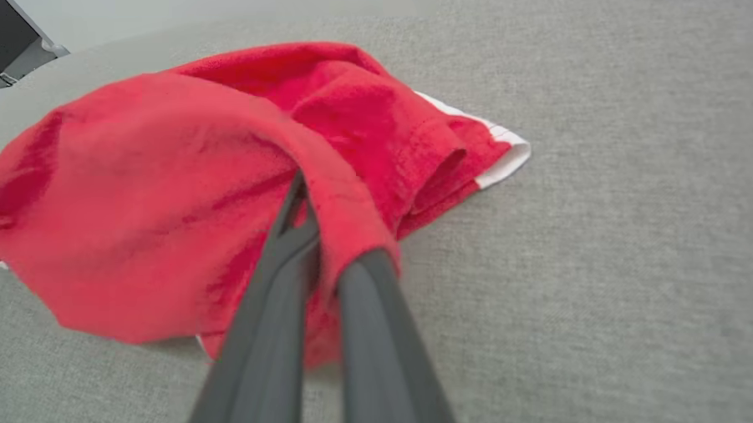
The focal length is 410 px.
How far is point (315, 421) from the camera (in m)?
0.141
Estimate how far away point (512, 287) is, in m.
0.146
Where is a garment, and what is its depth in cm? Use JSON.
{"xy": [123, 207], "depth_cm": 17.6}
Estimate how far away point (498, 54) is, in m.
0.231
